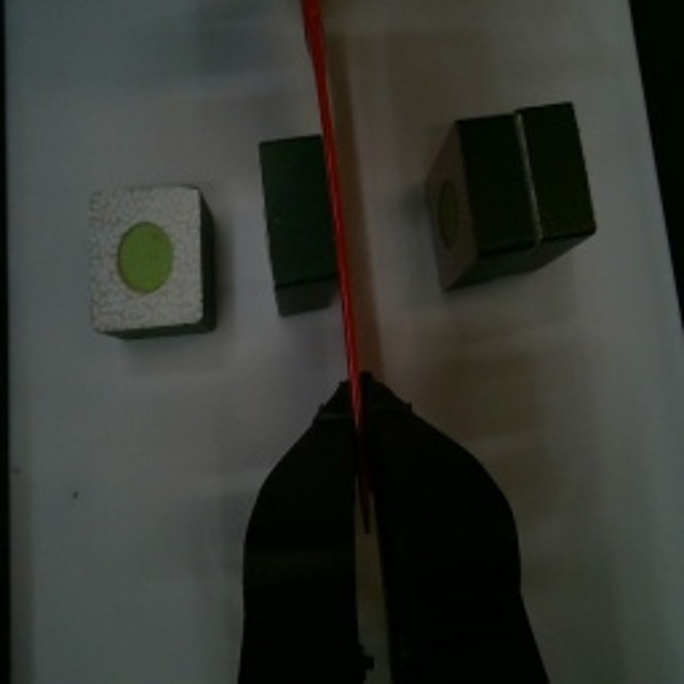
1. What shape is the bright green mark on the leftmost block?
It is a rounded oval, close to a circle.
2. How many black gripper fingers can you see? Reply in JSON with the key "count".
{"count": 2}
3. Looking at this photo, what's the depth of the surface at (289,391) in cm? No need to be exact.
15 cm.
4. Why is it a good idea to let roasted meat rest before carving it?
Resting helps the meat hold on to its juices, so less runs out when it is cut.
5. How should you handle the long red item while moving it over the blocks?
Keep a steady grip and lift it clear of the blocks before moving sideways, so that it doesn't knock them.
6. Say the depth of the white board at (161,455). [cm] No need to be exact.
15 cm.
7. Of the surface at (468,364) and the surface at (305,471), which lies nearer to the camera?
The surface at (305,471).
